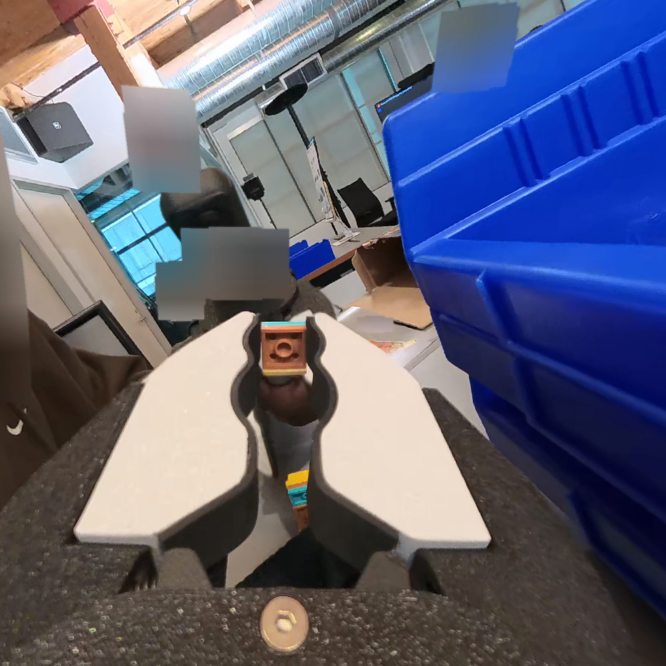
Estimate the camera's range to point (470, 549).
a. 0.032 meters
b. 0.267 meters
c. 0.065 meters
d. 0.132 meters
c.
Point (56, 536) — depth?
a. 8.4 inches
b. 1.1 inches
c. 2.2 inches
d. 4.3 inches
c.
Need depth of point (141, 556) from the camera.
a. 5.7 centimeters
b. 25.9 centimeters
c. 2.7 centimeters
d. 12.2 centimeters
a.
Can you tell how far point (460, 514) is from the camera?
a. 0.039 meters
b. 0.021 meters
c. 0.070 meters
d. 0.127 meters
c.
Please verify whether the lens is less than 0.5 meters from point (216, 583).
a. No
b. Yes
b.
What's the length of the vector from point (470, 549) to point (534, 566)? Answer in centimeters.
0.9 centimeters.
